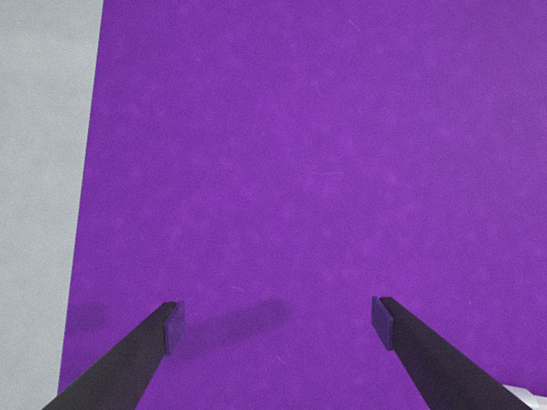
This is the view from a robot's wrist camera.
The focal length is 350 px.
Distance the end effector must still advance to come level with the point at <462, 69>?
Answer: 0.025 meters.
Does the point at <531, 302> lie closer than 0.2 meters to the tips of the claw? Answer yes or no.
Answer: Yes.
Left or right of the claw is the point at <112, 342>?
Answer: Left.
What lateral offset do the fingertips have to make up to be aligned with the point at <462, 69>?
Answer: 0.079 meters right.
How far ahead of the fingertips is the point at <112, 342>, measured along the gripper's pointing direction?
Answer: 0.027 meters.
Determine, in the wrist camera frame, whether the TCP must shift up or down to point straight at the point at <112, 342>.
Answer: Down.
